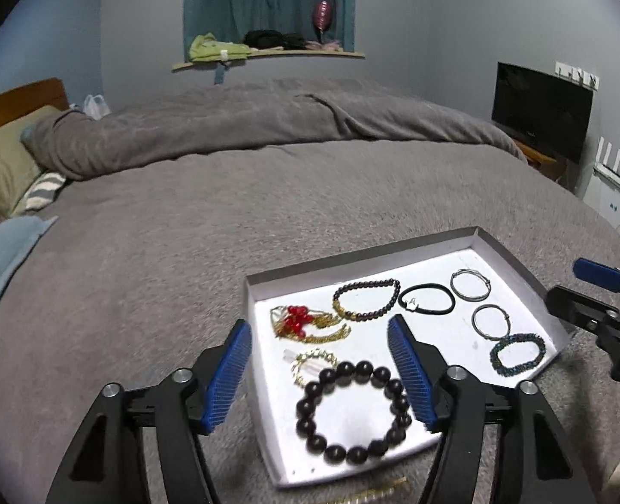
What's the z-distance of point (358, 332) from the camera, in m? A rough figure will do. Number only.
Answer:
0.23
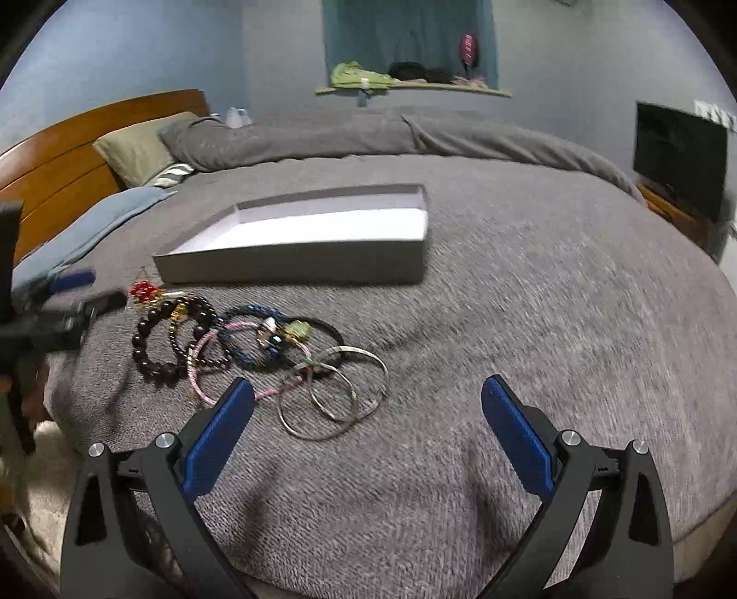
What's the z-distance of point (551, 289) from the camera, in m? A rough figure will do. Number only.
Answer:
0.20
